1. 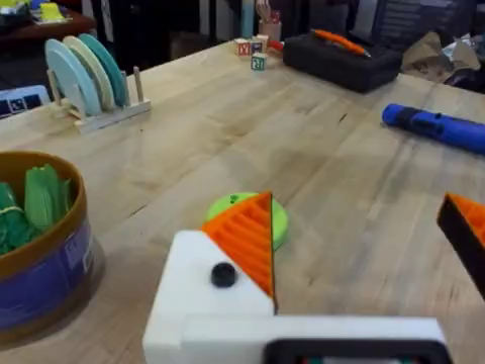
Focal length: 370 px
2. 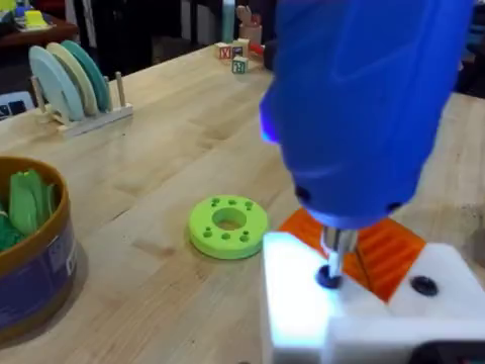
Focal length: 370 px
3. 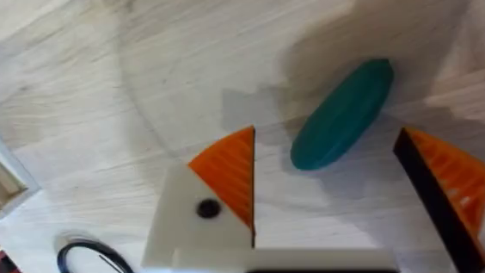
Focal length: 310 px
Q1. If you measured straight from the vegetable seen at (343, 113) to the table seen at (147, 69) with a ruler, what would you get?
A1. Somewhere around 6.0 inches.

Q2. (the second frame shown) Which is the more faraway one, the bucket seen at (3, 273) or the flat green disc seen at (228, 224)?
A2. The more distant is the flat green disc.

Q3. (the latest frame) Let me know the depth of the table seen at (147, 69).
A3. Its depth is about 9.8 inches.

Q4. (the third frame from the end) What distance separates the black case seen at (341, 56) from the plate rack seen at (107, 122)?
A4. It's about 19.5 inches.

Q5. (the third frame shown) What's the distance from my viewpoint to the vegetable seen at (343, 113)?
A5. It's roughly 7.4 inches from the lens.

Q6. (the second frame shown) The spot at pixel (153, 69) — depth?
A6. Roughly 32.6 inches from the viewpoint.

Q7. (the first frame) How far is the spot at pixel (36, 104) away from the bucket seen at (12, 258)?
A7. The distance is about 55.5 inches.

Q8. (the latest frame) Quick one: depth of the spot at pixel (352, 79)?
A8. That's 7.5 inches.

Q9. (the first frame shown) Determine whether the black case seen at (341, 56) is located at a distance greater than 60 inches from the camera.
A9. no

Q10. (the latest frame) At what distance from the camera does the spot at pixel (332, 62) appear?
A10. It's roughly 8.2 inches from the lens.

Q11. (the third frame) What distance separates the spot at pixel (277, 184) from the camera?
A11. Somewhere near 9.8 inches.

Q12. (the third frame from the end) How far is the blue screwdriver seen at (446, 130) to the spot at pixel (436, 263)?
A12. Somewhere around 11.6 inches.

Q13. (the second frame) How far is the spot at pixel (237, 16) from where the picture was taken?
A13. 37.4 inches, roughly.

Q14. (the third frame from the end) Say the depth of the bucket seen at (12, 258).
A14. That's 9.6 inches.

